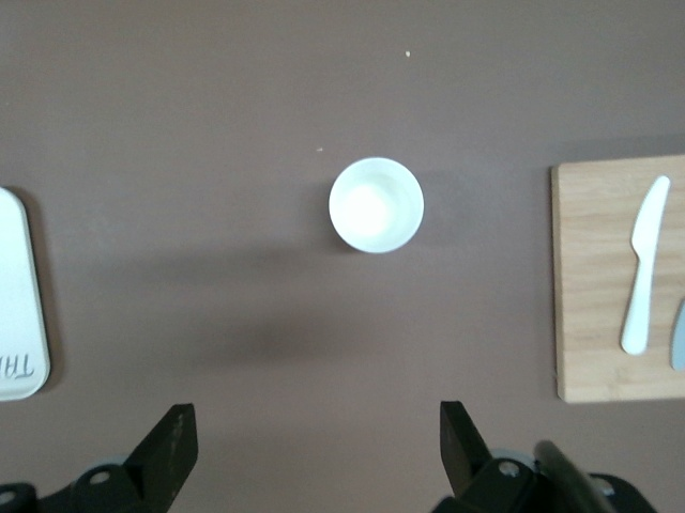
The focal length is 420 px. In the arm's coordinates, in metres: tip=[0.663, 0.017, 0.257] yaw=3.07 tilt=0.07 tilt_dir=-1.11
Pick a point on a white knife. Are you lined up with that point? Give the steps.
White knife: pixel (648, 223)
Where the gripper would land: (341, 303)
Gap right in the image ≈ 0.295 m
Gap up in the image ≈ 0.076 m
Image right, in the arm's axes = (cos(yaw), sin(yaw)) = (cos(3.07), sin(3.07)) = (-0.997, 0.072)
Image up, in the arm's axes = (-sin(yaw), cos(yaw)) = (-0.072, -0.997)
Move = gap right × image right + gap up × image up = 0.295 × (-0.997, 0.072) + 0.076 × (-0.072, -0.997) = (-0.300, -0.055) m
Goal = tip + move = (0.663, 0.017) + (-0.300, -0.055) = (0.363, -0.038) m
Distance to move = √((-0.300)² + (-0.055)²) = 0.305 m
Lined up (within 0.02 m)? 0.305 ≥ 0.02, so no
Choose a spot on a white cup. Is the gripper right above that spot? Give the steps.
White cup: pixel (377, 197)
Where the gripper would land: (341, 303)
Gap right in the image ≈ 0.037 m
Gap up in the image ≈ 0.105 m
Image right, in the arm's axes = (cos(yaw), sin(yaw)) = (cos(3.07), sin(3.07)) = (-0.997, 0.072)
Image up, in the arm's axes = (-sin(yaw), cos(yaw)) = (-0.072, -0.997)
Move = gap right × image right + gap up × image up = 0.037 × (-0.997, 0.072) + 0.105 × (-0.072, -0.997) = (-0.044, -0.102) m
Goal = tip + move = (0.663, 0.017) + (-0.044, -0.102) = (0.619, -0.085) m
Distance to move = √((-0.044)² + (-0.102)²) = 0.111 m
Lined up (within 0.02 m)? 0.111 ≥ 0.02, so no
